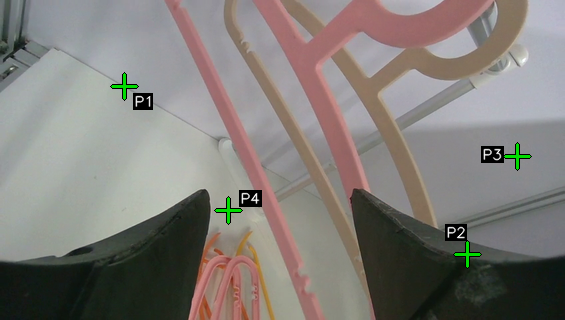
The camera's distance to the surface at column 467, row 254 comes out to 0.065 m.
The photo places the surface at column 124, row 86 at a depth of 0.610 m.
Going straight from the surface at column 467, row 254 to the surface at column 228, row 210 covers 0.606 m.
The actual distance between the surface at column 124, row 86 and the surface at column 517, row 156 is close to 0.920 m.
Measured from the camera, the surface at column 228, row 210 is 0.641 m away.
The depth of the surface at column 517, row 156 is 0.683 m.
